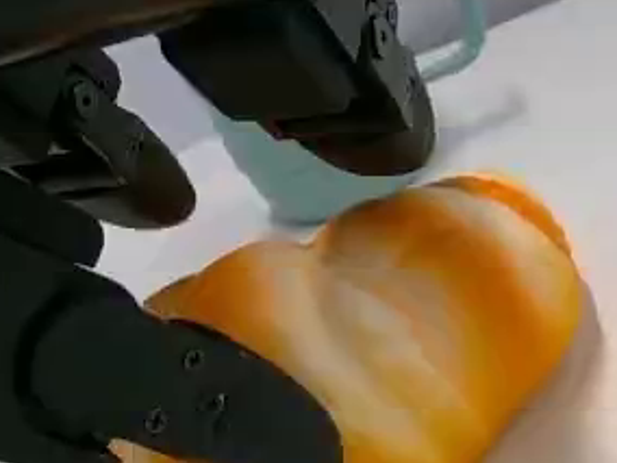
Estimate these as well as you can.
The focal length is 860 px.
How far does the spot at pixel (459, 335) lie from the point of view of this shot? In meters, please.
~0.15 m.
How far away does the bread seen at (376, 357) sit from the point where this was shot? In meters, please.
~0.14 m.
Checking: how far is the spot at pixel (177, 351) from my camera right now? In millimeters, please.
~106 mm.
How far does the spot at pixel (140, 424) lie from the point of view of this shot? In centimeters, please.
~10 cm.
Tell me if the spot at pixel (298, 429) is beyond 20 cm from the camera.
No.
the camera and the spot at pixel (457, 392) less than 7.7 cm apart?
No.
